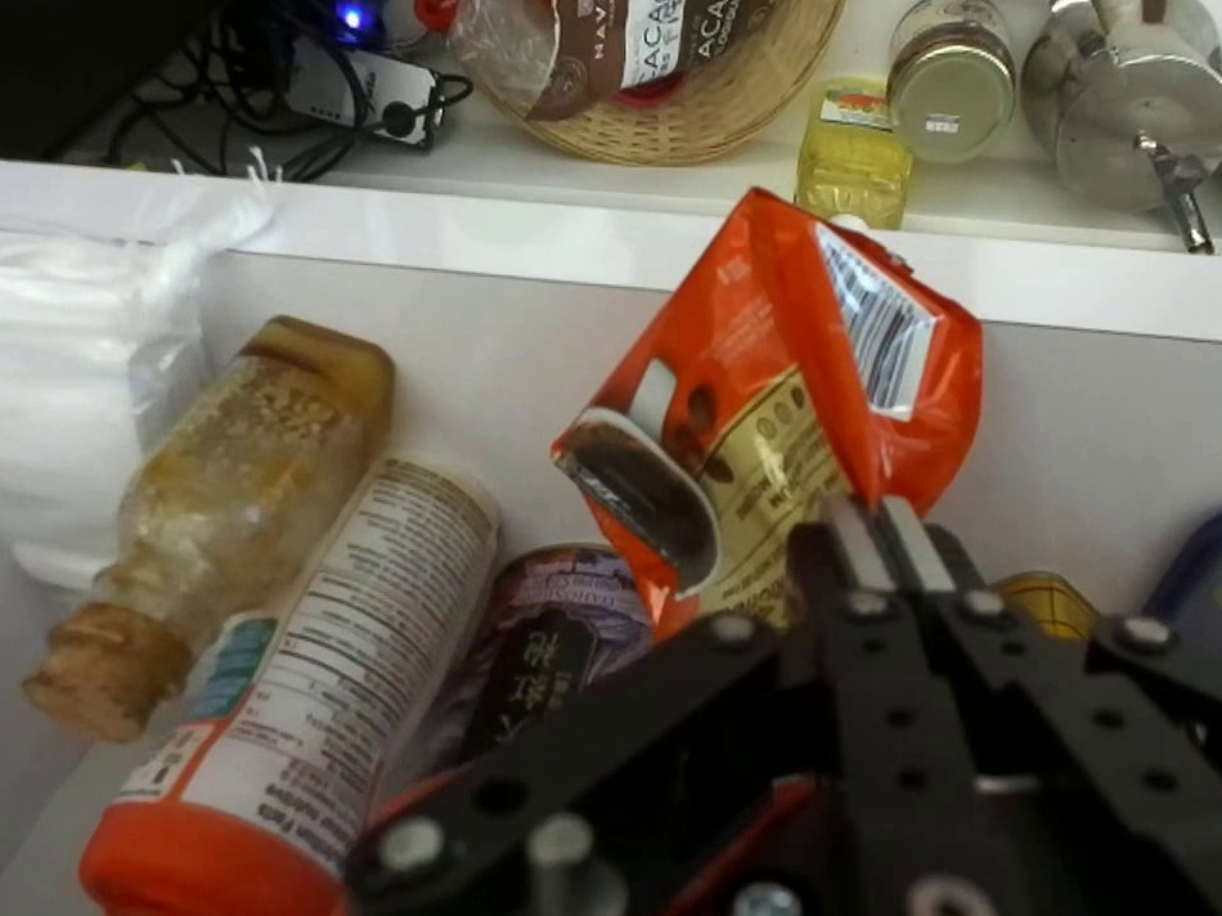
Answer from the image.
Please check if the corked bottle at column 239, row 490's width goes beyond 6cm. No.
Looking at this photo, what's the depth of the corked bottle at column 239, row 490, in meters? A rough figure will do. Close to 0.22m.
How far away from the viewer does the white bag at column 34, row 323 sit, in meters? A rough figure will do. 0.25m from the camera.
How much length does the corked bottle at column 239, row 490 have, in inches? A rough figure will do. around 5in
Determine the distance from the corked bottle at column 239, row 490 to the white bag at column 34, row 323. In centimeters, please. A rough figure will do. 8cm
